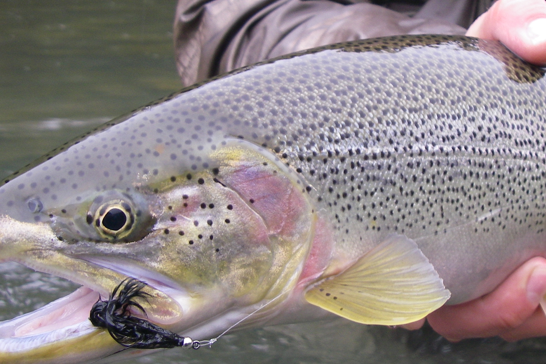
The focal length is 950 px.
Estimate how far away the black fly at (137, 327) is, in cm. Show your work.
Edge pixels: (126, 278), (177, 346)
Real size ≈ 3.3 cm
Apparent size = √((177 − 126)² + (346 − 278)²) = 85 px
Depth = focal length × real size ÷ apparent size = 950 × 3.3 ÷ 85 = 36.9 cm
